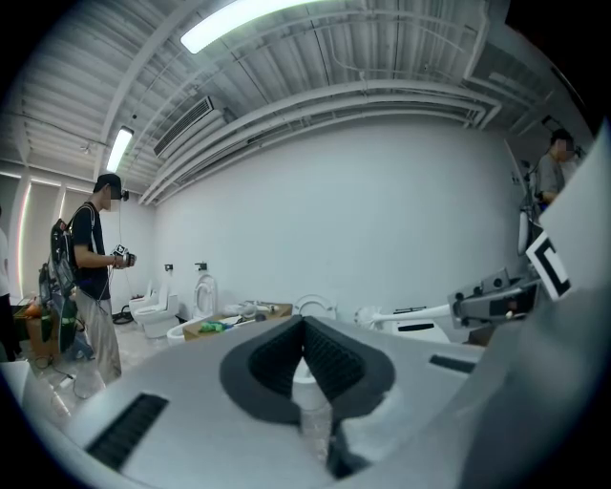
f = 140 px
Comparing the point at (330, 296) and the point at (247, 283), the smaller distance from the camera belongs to the point at (330, 296).
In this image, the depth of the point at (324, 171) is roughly 1.39 metres.
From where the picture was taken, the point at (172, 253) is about 2.12 metres away.
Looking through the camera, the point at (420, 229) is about 1.09 metres away.
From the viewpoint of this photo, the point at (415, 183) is 1.12 metres away.
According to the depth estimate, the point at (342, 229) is 1.30 metres from the camera.
